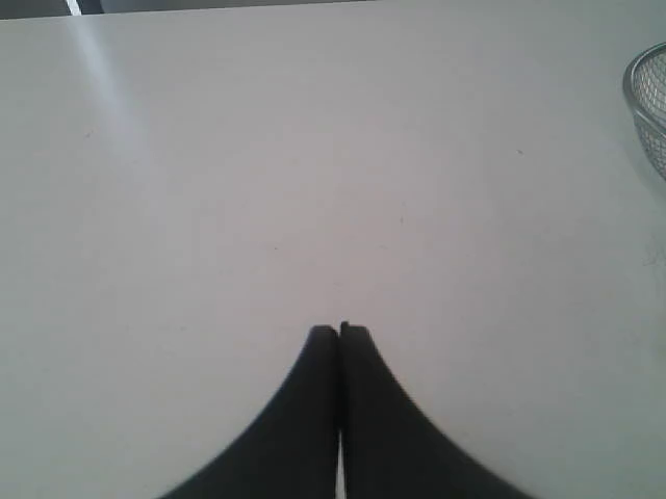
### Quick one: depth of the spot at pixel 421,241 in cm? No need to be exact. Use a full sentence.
Seen from the camera, the spot at pixel 421,241 lies at a depth of 33 cm.

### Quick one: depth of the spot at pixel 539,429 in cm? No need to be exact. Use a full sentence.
Seen from the camera, the spot at pixel 539,429 lies at a depth of 23 cm.

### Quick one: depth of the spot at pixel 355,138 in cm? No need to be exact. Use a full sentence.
Seen from the camera, the spot at pixel 355,138 lies at a depth of 42 cm.

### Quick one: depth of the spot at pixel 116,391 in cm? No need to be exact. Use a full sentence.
Seen from the camera, the spot at pixel 116,391 lies at a depth of 26 cm.

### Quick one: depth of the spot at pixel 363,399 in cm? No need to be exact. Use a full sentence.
Seen from the camera, the spot at pixel 363,399 lies at a depth of 8 cm.

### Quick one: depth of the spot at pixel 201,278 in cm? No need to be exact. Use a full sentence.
Seen from the camera, the spot at pixel 201,278 lies at a depth of 31 cm.

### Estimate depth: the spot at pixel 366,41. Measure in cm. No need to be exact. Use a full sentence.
Along the camera's viewing axis, the spot at pixel 366,41 is 56 cm out.

